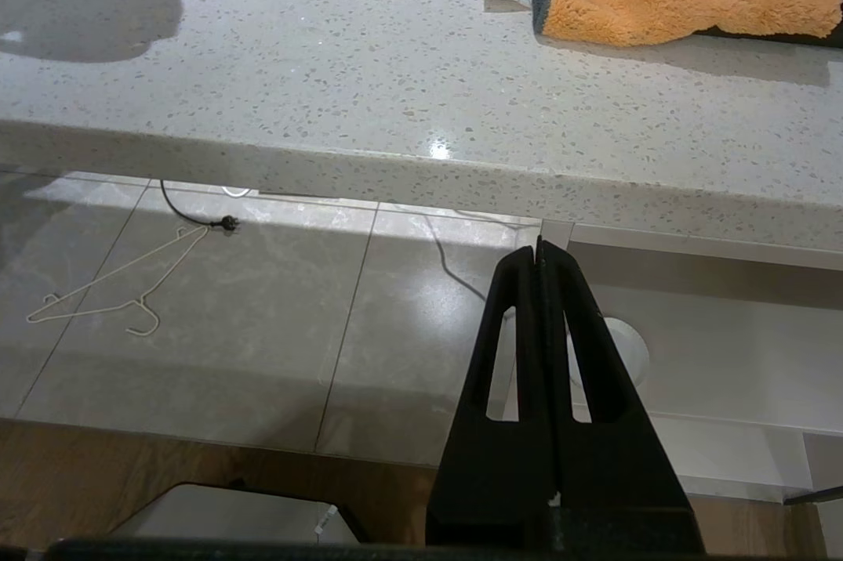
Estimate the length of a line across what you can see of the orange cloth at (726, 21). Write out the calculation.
Actual size ≈ 17.3 cm
Edges: (534, 21), (839, 21)
Size in the image = 839 - 534 = 305 px
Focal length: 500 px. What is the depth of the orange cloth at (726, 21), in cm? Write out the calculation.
Depth = focal length × actual size / size in the image = 500 × 17.3 / 305 = 28.4 cm
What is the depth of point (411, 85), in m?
0.284
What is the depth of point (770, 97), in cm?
28.8
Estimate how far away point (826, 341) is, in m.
0.602
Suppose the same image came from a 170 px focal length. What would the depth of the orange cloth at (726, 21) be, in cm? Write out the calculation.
Depth = focal length × actual size / size in the image = 170 × 17.3 / 305 = 9.6 cm
